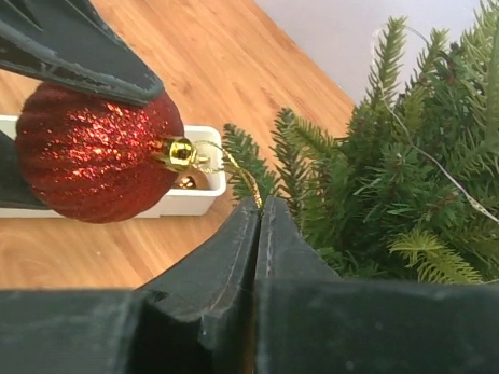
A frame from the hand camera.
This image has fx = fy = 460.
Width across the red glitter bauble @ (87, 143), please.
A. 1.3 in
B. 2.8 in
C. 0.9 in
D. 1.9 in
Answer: D.
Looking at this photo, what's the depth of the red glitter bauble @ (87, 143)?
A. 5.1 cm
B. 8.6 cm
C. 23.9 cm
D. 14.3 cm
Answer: D.
